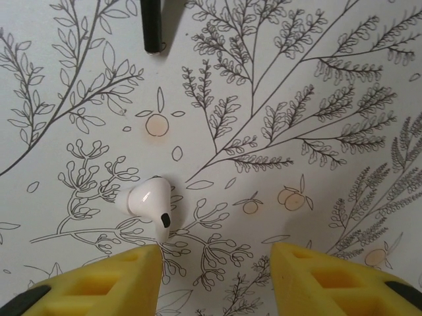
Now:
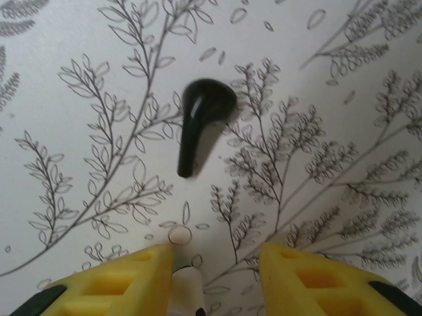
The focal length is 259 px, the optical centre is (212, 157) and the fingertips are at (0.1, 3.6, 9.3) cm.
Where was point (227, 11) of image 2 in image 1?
out of view
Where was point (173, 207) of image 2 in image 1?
[146, 94]
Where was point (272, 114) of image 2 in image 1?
out of view
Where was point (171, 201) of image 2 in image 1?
[143, 86]
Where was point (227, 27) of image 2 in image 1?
out of view
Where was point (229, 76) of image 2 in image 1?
out of view
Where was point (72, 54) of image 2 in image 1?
out of view
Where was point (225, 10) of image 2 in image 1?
out of view
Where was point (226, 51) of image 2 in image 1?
out of view
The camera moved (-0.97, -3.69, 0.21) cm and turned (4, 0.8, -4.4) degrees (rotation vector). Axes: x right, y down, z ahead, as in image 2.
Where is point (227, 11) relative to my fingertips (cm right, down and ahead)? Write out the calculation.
In image 1: out of view, so can't triangulate
Estimated depth ≈ 7.5 cm
Right of the camera = (x - centre x) × depth / focal length = (227 - 212) × 7.5 / 259 = 0.4 cm
Down from the camera = (y - centre y) × depth / focal length = (11 - 157) × 7.5 / 259 = -4.2 cm
Offset = (right, down, depth) - fingertips = (0.4, -4.2, 7.5) - (0.1, 3.6, 9.3) = (0.3, -7.8, -1.8) cm
Between the fingers? no
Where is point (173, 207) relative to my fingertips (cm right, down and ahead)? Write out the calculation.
In image 1: (146, 94)
Lens distortion: small
With the camera's turn undone = (146, 94) rotated by (-4, -0.8, 4.4) degrees = (147, 108)
Shift in y = 108 - 207 = -99 px
Pixels from centre = 108 - 157 = -49 px
Depth = (focal length × move down - pixels from centre × move ahead) / shift = (259 × (-3.69) - (-49) × 0.21) / (-99) = (-955.71 - (-10.29)) / (-99) = -945.42 / (-99) = 9.5 cm
Right of the camera = (x - centre x) × depth / focal length = (173 - 212) × 9.5 / 259 = -1.4 cm
Down from the camera = (y - centre y) × depth / focal length = (207 - 157) × 9.5 / 259 = 1.8 cm
Offset = (right, down, depth) - fingertips = (-1.4, 1.8, 9.5) - (0.1, 3.6, 9.3) = (-1.5, -1.8, 0.2) cm
Between the fingers? maybe
